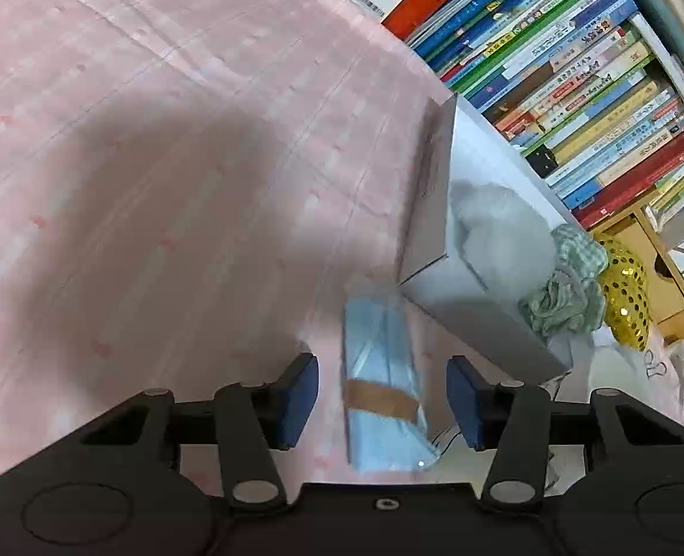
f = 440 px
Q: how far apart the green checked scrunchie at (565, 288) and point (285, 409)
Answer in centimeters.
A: around 24.4 cm
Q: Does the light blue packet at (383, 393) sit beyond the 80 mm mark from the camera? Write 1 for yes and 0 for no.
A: 1
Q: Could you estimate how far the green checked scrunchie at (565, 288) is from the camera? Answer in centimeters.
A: around 27.7 cm
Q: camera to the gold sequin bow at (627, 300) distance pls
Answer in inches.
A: around 11.8 in
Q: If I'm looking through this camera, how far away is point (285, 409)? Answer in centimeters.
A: around 10.2 cm
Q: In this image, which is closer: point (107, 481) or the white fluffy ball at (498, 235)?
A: point (107, 481)
